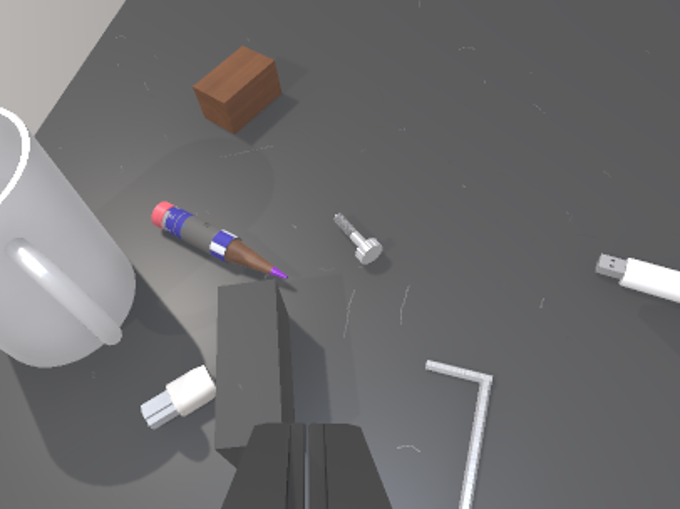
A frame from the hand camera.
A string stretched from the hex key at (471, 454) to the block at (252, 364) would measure 10cm.
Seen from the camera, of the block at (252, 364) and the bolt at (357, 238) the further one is the bolt.
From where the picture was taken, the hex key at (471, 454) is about 24cm away.
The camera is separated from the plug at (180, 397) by 25cm.
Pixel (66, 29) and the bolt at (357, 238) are 72cm apart.
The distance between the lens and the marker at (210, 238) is 30cm.
